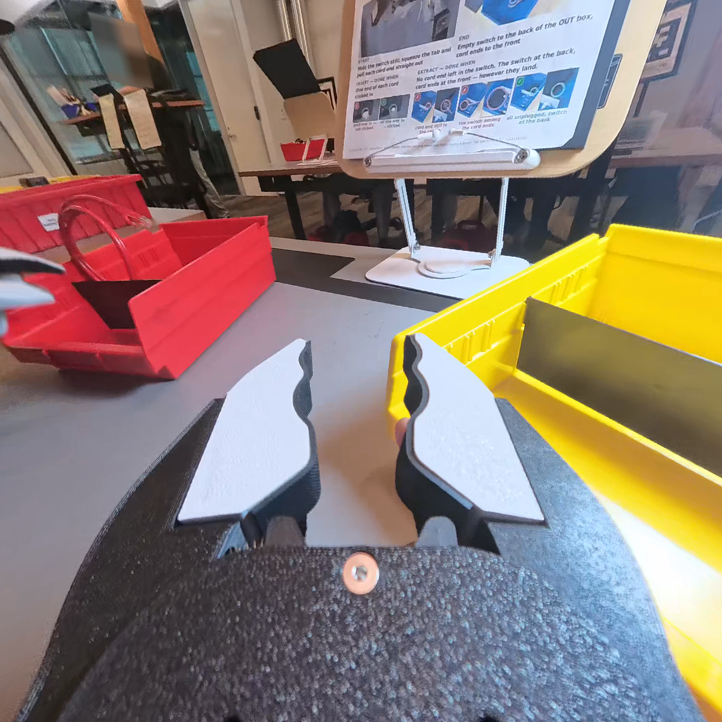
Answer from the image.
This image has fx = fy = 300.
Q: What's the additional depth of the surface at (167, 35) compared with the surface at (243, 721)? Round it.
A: Around 4.4 m
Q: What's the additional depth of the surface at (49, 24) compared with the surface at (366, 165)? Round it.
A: Around 3.6 m
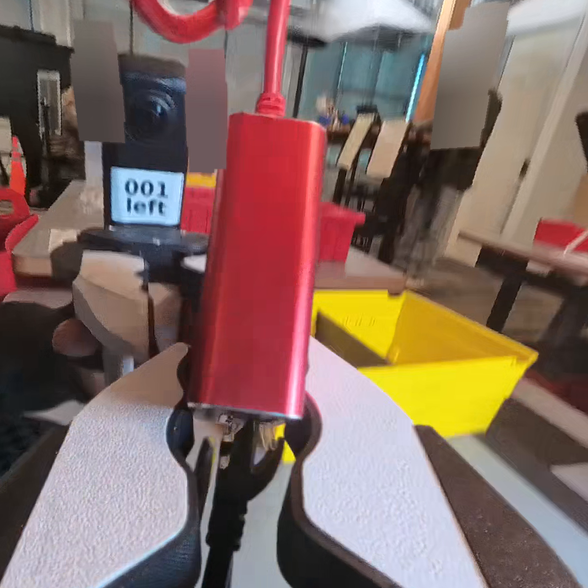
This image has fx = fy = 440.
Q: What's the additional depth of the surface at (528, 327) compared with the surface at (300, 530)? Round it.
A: Around 3.5 m
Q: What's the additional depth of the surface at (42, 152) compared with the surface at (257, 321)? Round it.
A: Around 3.0 m
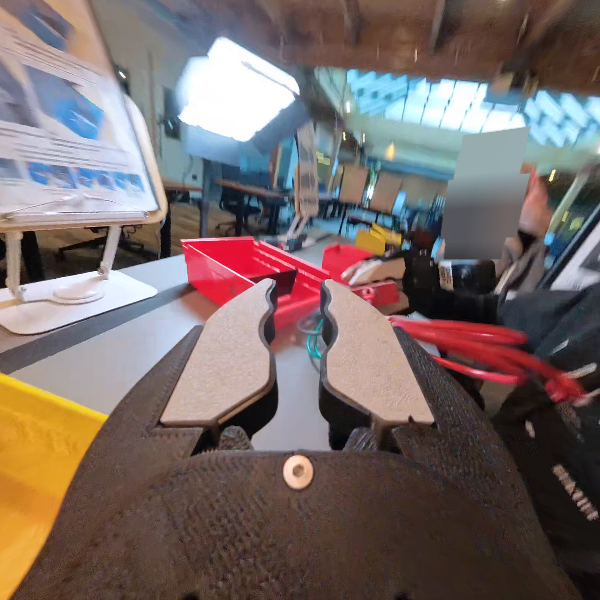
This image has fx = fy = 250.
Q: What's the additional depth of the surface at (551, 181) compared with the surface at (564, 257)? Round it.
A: Around 3.7 m
